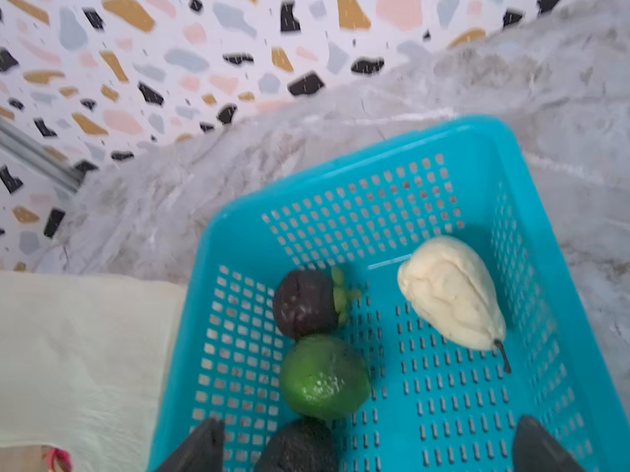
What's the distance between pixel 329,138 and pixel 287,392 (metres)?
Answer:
0.308 metres or so.
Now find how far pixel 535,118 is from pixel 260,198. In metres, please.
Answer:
Around 0.280 metres, point to point.
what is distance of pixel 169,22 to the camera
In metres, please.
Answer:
0.534 metres.
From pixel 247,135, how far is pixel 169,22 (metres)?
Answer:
Just about 0.168 metres.
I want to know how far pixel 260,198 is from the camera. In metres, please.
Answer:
0.332 metres from the camera.
